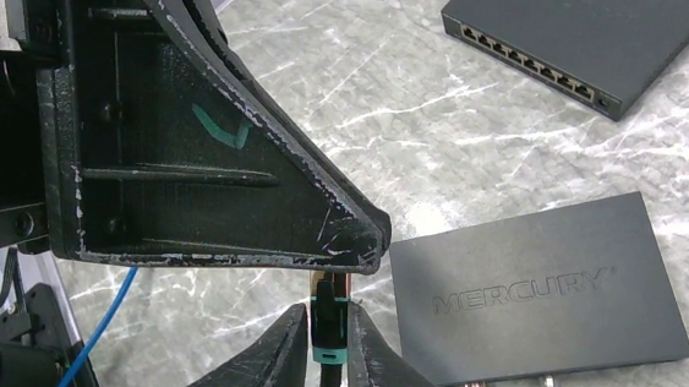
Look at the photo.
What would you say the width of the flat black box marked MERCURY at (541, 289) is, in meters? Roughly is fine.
approximately 0.10 m
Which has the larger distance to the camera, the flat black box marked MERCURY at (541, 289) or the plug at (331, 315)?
the flat black box marked MERCURY
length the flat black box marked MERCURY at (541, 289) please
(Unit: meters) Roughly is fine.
approximately 0.16 m
